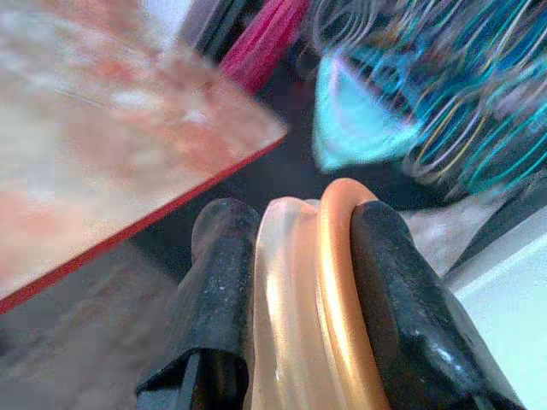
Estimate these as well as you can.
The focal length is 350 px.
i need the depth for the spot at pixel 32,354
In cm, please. 81cm
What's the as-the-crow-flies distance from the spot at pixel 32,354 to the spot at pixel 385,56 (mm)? 1002mm
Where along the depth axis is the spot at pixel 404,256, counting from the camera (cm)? 7cm
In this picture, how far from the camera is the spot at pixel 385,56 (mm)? 617mm
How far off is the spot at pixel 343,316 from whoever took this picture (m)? 0.07m
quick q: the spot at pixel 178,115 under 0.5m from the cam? Yes
